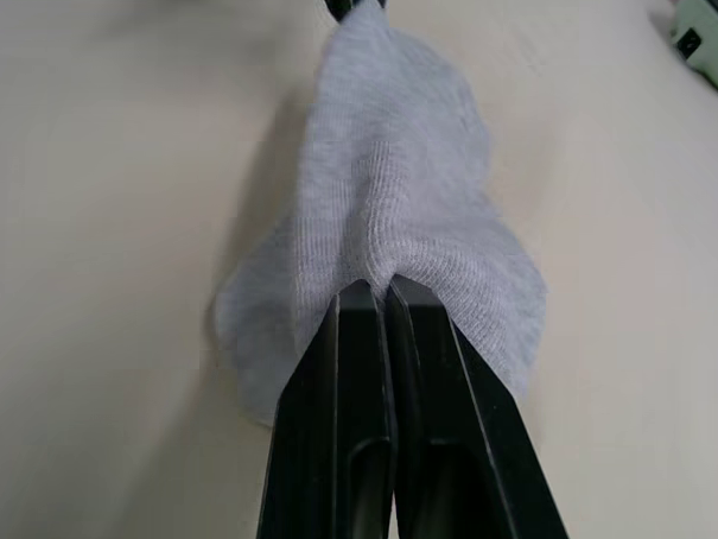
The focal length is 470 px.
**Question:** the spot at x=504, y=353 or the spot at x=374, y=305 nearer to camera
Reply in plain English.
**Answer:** The spot at x=374, y=305, by the look of it.

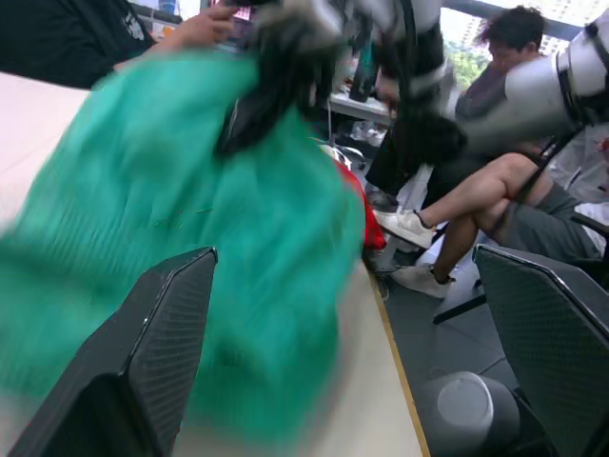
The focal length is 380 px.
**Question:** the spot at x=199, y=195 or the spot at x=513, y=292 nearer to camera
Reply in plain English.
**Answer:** The spot at x=513, y=292, by the look of it.

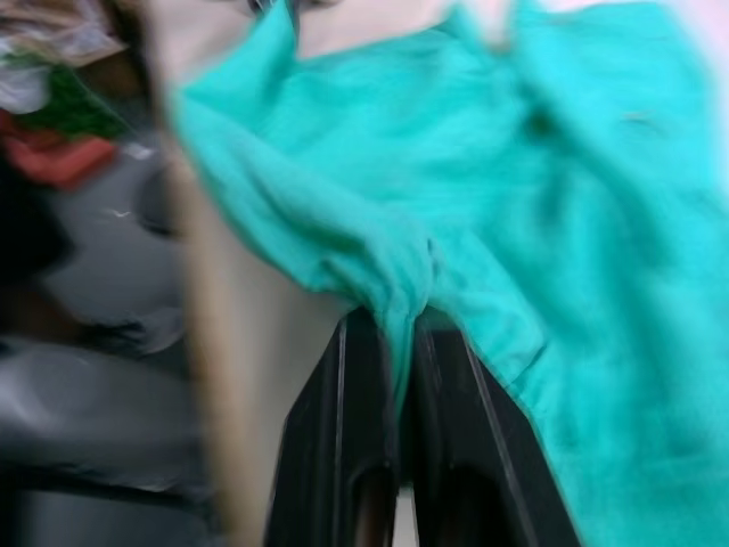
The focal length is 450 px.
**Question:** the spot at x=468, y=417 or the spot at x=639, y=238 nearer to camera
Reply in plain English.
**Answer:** The spot at x=468, y=417, by the look of it.

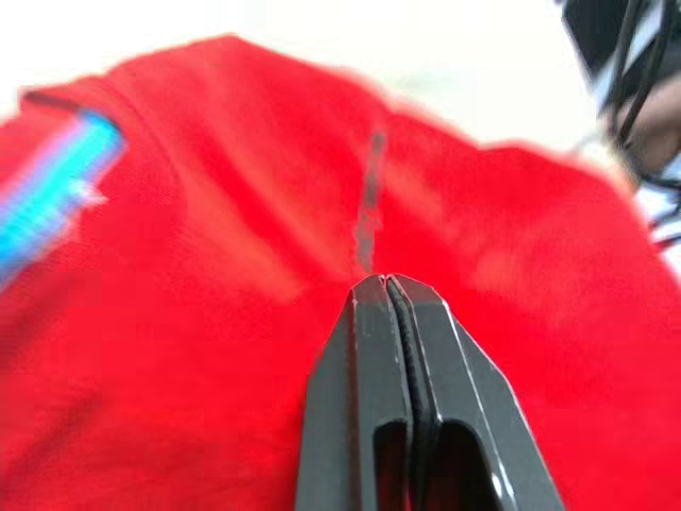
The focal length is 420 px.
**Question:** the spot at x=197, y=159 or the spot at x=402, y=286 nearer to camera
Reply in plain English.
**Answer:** The spot at x=402, y=286, by the look of it.

